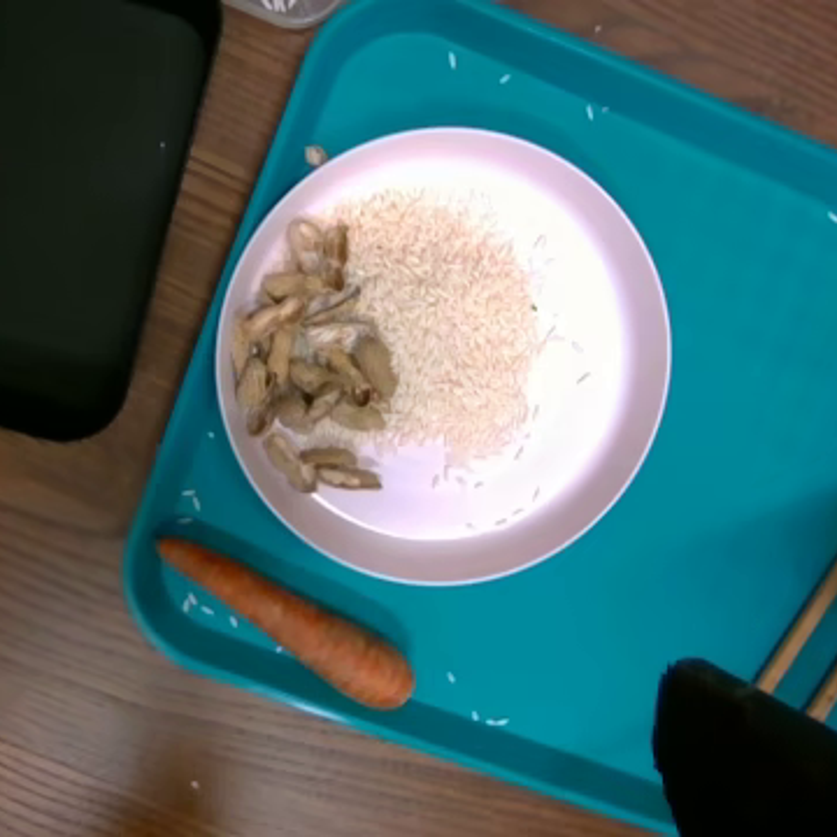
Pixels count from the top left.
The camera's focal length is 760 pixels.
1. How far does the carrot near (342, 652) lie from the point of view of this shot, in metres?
0.320 m.
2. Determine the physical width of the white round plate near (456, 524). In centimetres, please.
18.8 cm.
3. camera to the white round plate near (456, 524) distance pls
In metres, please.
0.335 m.
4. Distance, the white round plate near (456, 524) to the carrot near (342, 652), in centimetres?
7.4 cm.
